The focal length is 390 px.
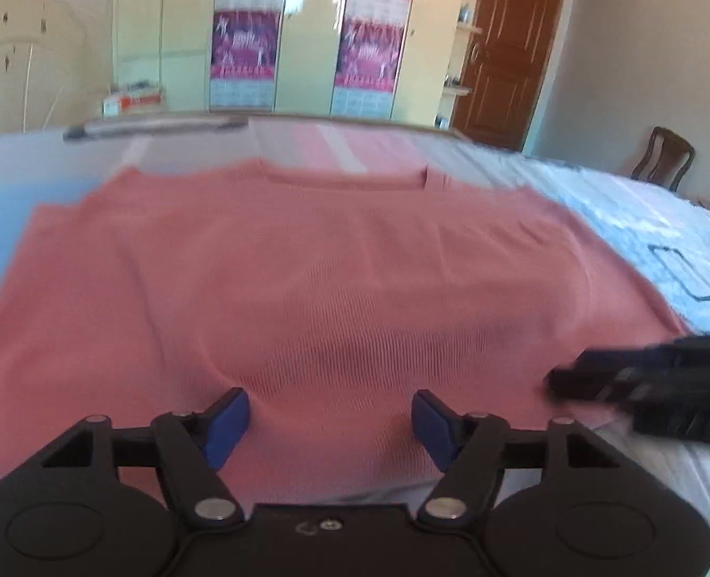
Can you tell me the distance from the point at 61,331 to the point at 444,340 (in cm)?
20.3

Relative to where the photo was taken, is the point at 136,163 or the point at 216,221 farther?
the point at 136,163

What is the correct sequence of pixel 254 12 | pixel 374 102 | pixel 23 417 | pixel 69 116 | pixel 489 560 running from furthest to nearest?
pixel 374 102
pixel 254 12
pixel 69 116
pixel 23 417
pixel 489 560

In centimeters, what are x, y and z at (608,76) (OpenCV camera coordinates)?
(194.1, -162.5, 217.6)

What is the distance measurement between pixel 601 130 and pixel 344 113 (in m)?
1.96

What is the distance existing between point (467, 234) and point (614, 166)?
2.87m

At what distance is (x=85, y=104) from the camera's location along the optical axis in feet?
4.63

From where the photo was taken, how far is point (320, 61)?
6.789 ft

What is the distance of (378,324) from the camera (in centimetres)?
19.0

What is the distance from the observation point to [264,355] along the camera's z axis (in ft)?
0.56

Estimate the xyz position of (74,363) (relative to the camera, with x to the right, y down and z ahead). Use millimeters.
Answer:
(-134, 35, 149)

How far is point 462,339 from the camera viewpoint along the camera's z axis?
0.20 m

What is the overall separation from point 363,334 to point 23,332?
0.18m

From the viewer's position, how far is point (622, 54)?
1.98m

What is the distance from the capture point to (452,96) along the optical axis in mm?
2695

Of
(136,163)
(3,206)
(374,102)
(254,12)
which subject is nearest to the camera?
(3,206)

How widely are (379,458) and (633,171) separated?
115.59 inches

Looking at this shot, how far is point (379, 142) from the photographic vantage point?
47.0cm

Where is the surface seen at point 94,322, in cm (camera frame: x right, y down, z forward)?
(-13.7, 1.7, 17.2)

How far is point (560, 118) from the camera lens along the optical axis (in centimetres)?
277.6

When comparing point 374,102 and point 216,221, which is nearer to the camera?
point 216,221

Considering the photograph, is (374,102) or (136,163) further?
(374,102)

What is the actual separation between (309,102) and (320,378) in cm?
238.8
